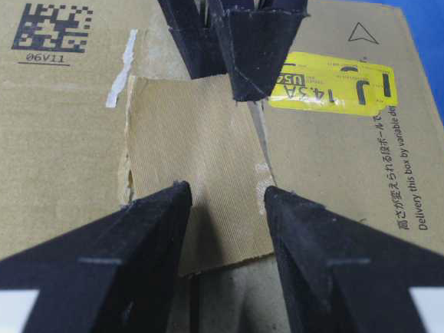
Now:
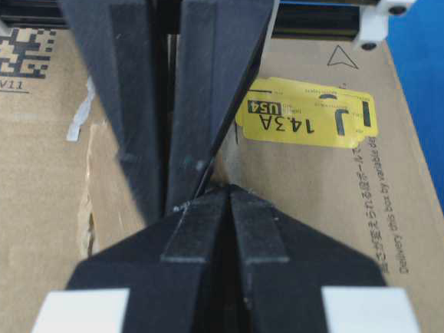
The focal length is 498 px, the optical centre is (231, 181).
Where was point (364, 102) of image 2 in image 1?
[384, 74]
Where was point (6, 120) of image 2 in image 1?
[50, 89]
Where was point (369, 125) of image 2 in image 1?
[389, 95]
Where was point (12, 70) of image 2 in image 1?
[54, 45]
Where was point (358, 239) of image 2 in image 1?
[379, 198]
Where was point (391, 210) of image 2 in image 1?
[411, 173]
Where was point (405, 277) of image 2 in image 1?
[424, 233]
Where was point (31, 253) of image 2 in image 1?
[76, 206]
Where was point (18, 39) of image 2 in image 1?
[58, 18]
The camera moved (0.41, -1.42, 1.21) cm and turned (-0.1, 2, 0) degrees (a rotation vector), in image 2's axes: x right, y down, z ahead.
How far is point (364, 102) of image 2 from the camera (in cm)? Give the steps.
Same point in image 1: (384, 74)
Lens distortion: small
With the camera's turn undone = (384, 74) rotated by (0.1, -2, 0) degrees = (365, 74)
Disparity in y = 74 - 102 = -28 px
Pixels from centre = 74 - 181 = -107 px
Depth = (focal length * move down - pixels from centre * move ahead) / disparity = (498 * (-1.42) - (-107) * 1.21) / (-28) = (-707.16 - (-129.47)) / (-28) = -577.69 / (-28) = 20.6 cm
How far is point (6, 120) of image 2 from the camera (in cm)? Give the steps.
Same point in image 1: (50, 89)
Lens distortion: small
With the camera's turn undone = (50, 89) rotated by (0.1, -2, 0) degrees = (30, 87)
Disparity in y = 87 - 120 = -33 px
Pixels from centre = 87 - 181 = -94 px
Depth = (focal length * move down - pixels from centre * move ahead) / disparity = (498 * (-1.42) - (-94) * 1.21) / (-33) = (-707.16 - (-113.74)) / (-33) = -593.42 / (-33) = 18.0 cm
